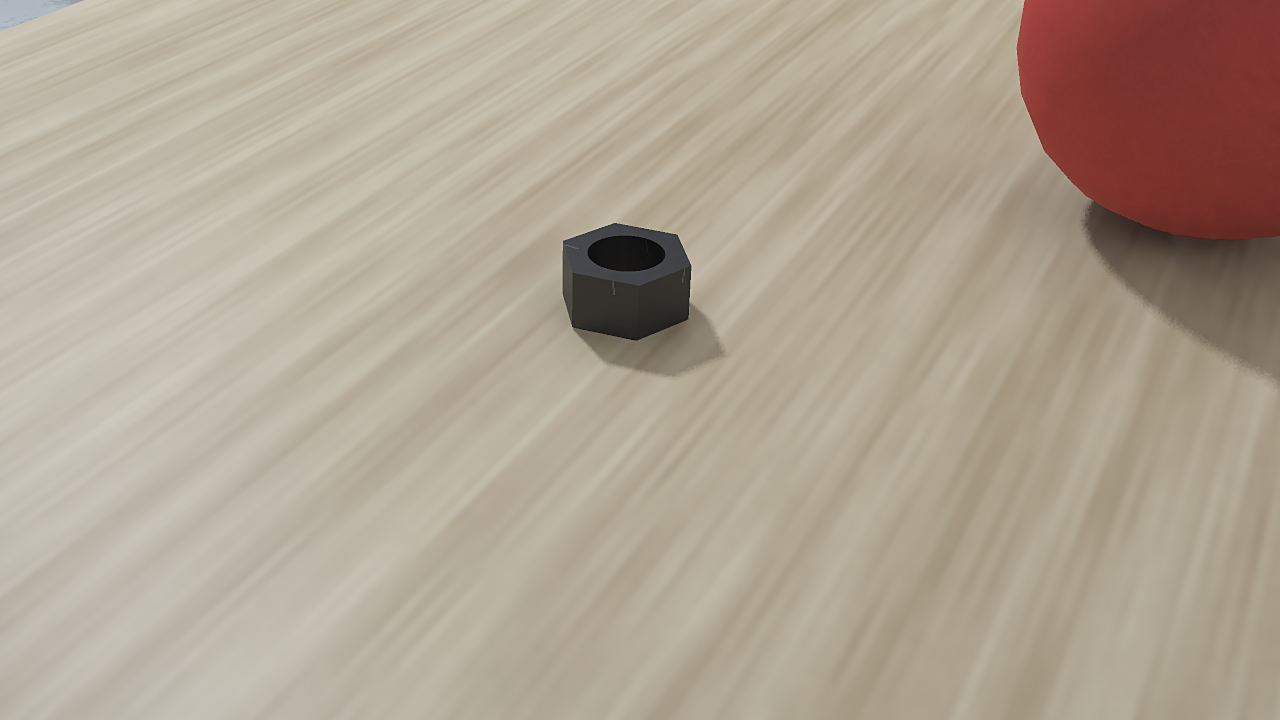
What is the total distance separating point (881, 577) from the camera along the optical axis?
7.59 inches

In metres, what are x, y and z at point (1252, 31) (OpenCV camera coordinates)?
(0.096, -0.051, 0.236)

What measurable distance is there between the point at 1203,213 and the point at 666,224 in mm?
93

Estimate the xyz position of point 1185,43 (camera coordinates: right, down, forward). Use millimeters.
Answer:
(87, -50, 240)

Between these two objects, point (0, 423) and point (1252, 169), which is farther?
point (1252, 169)

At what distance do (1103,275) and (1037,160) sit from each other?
0.049m

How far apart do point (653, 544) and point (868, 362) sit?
5.8cm

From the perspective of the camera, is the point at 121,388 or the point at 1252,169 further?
the point at 1252,169

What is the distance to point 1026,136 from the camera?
318 mm

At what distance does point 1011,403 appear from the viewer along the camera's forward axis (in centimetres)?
22.9

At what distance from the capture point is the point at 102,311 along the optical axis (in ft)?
0.799

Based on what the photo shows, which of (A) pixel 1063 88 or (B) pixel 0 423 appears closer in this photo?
(B) pixel 0 423

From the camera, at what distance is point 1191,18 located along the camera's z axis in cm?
23.9

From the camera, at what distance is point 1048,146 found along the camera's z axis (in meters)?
0.274

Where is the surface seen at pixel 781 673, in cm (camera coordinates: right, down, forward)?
(1.7, 3.7, 17.7)

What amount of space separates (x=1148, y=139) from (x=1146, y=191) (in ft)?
0.038

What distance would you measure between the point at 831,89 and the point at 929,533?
0.526ft

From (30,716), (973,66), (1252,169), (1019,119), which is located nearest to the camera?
(30,716)

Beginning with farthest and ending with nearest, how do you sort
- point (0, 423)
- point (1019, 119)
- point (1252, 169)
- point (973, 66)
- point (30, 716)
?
point (973, 66) → point (1019, 119) → point (1252, 169) → point (0, 423) → point (30, 716)

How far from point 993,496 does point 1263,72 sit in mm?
86

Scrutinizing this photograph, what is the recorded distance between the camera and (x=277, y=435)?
21.5cm

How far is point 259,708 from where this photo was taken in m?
0.170

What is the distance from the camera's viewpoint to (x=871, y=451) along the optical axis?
0.217 m
